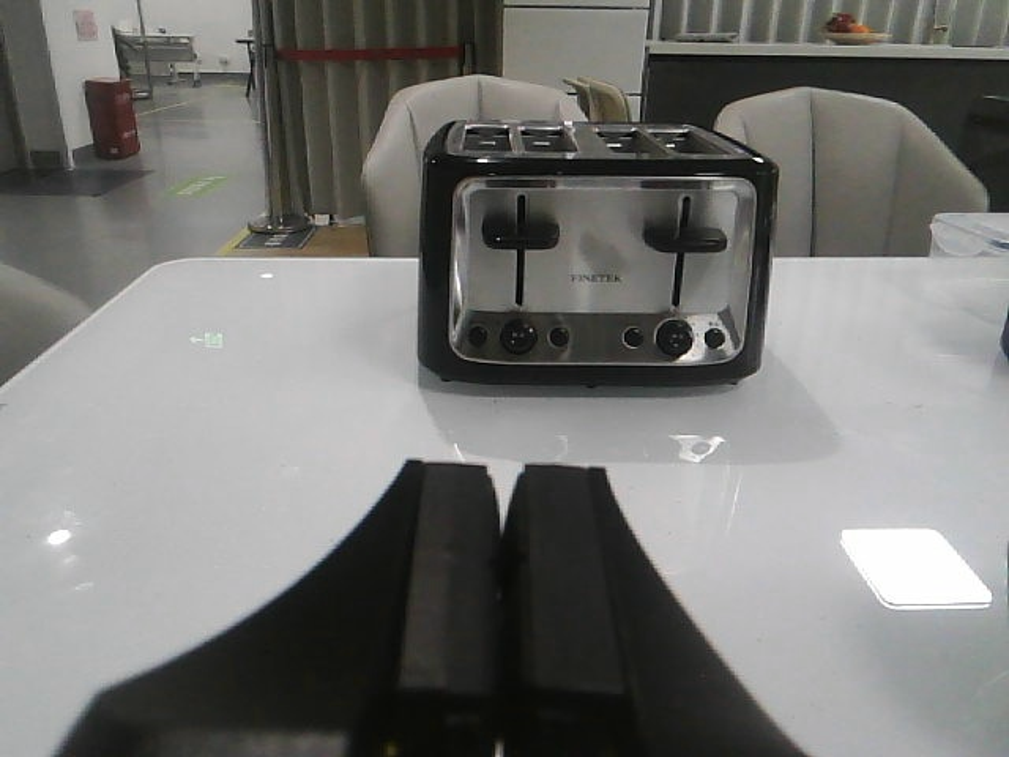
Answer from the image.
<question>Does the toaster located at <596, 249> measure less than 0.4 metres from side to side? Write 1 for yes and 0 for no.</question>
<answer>1</answer>
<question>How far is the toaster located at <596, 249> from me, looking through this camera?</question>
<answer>Roughly 54.7 centimetres.</answer>
